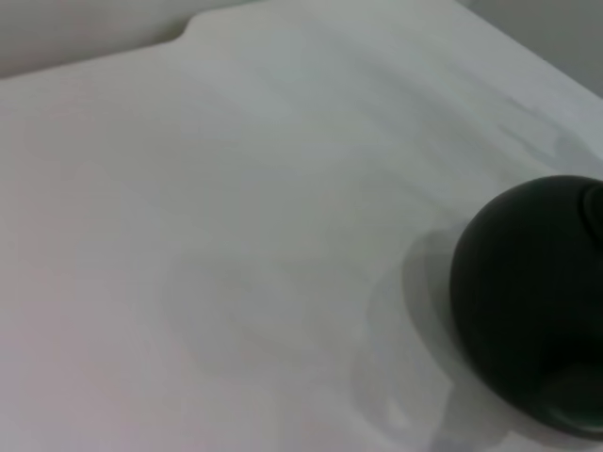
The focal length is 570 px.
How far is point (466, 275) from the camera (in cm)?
27.7
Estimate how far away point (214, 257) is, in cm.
28.6
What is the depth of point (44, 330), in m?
0.237
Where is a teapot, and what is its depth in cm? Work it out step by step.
Pixel: (533, 291)
Edges: (526, 183), (526, 412)
Apparent size = 412 - 183 = 229 px
Actual size ≈ 11.0 cm
Distance from the camera = focal length · actual size / apparent size = 570 · 11.0 / 229 = 27.4 cm
